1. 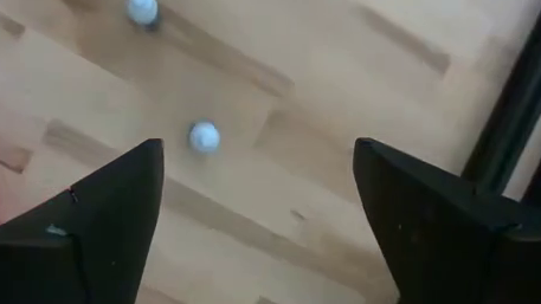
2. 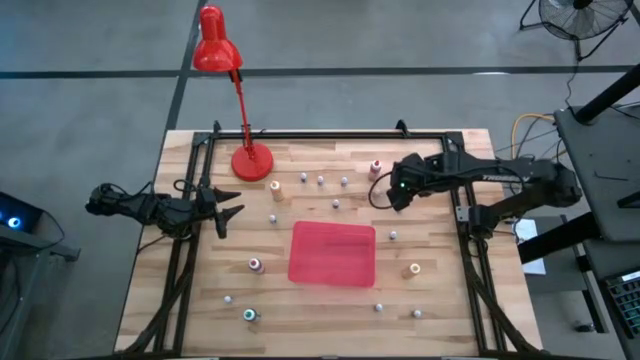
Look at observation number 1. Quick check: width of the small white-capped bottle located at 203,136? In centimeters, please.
about 2.3 centimetres
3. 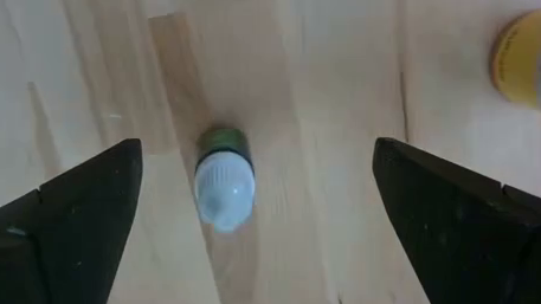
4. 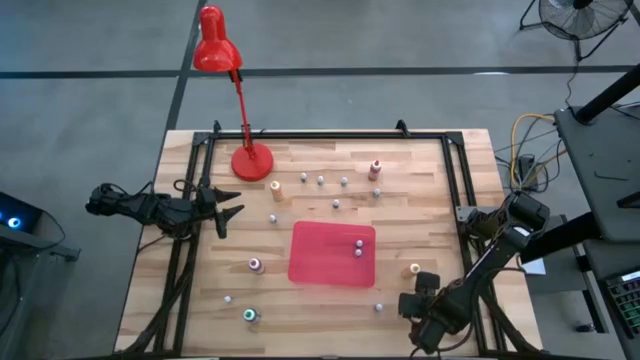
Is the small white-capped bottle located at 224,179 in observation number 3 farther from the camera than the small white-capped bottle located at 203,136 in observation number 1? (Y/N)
N
